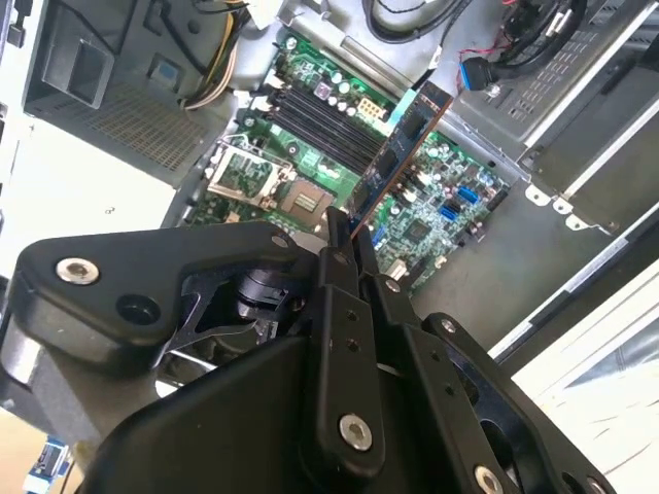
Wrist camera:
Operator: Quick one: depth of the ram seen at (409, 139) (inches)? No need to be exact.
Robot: 5 in.
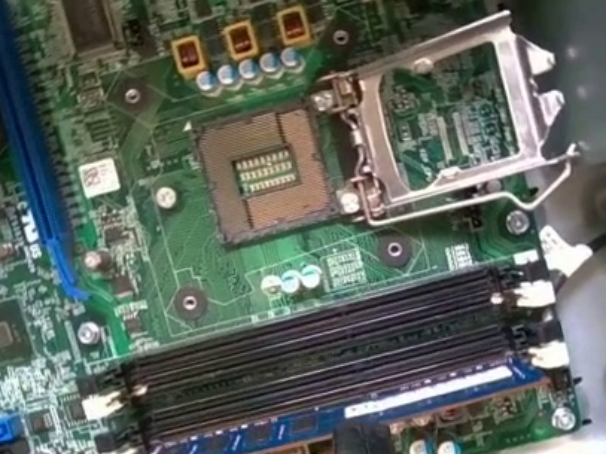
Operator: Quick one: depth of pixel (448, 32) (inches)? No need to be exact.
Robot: 8 in.
